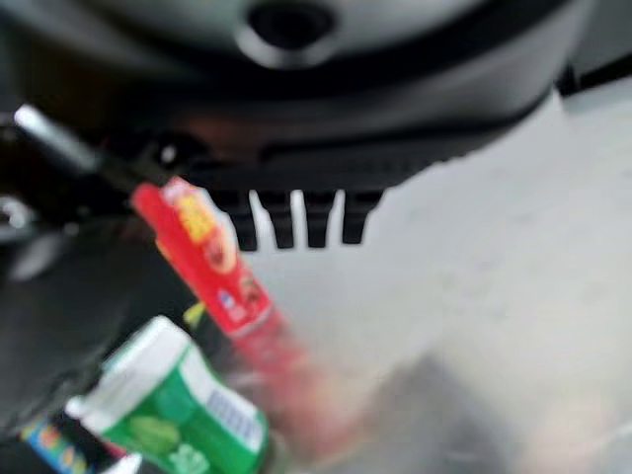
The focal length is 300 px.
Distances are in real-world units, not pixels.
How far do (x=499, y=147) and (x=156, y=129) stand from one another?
37.6 centimetres

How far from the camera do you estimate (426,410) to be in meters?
0.114

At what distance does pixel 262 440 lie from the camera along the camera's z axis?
0.484 feet

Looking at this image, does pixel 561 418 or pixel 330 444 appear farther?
pixel 330 444

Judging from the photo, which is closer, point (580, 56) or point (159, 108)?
point (159, 108)

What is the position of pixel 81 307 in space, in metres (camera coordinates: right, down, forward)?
(-0.060, 0.016, 0.076)

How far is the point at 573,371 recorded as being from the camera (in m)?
0.093

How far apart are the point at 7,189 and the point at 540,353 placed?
0.159m

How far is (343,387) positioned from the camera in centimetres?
15.3

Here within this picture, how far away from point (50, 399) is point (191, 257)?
0.225 meters

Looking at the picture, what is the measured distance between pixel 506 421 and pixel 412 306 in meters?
0.085

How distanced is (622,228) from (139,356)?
0.706 feet

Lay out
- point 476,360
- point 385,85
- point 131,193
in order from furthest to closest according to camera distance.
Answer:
point 476,360, point 131,193, point 385,85

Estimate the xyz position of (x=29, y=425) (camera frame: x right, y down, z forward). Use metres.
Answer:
(-0.088, 0.056, 0.090)

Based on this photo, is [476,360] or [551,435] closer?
[551,435]

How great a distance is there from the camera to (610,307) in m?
0.103

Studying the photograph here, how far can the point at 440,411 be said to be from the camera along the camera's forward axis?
4.30 inches

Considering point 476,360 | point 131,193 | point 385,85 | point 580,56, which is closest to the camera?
point 385,85

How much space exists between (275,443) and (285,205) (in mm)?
124

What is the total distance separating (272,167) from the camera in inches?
2.63

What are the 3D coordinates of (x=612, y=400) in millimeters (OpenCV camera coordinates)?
(83, 43, 80)

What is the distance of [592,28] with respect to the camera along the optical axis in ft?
2.253

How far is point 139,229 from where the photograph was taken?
7.9cm
